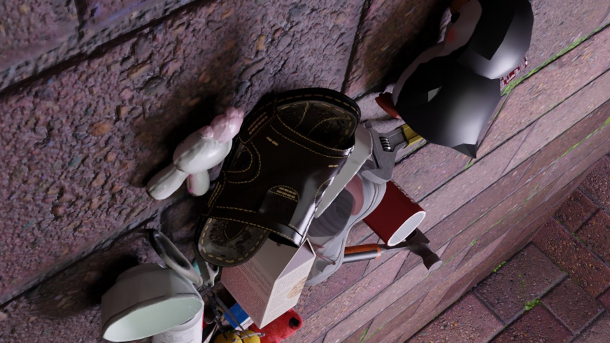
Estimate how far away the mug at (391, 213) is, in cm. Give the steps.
Edge pixels: (386, 183), (424, 218)
Actual size parallel to the image plane ≈ 8.5 cm
Size in the image = sqrt((424 - 386)^2 + (218 - 183)^2) = 52 px
Focal length ≈ 640 px
Distance = focal length * actual size / size in the image = 640 * 8.5 / 52 = 104.6 cm
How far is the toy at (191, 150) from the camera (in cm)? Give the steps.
Edge pixels: (235, 107), (159, 200)
Actual size parallel to the image plane ≈ 11.4 cm
Size in the image = sqrt((235 - 159)^2 + (200 - 107)^2) = 120 px
Distance = focal length * actual size / size in the image = 640 * 11.4 / 120 = 60.8 cm
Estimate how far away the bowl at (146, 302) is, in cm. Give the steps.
Edge pixels: (101, 303), (204, 303)
Actual size parallel to the image plane ≈ 11.7 cm
Size in the image = 204 - 101 = 103 px
Distance = focal length * actual size / size in the image = 640 * 11.7 / 103 = 72.7 cm
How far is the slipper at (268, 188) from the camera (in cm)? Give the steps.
Edge pixels: (321, 87), (232, 267)
Actual size parallel to the image plane ≈ 20.6 cm
Size in the image = sqrt((321 - 232)^2 + (267 - 87)^2) = 201 px
Distance = focal length * actual size / size in the image = 640 * 20.6 / 201 = 65.6 cm
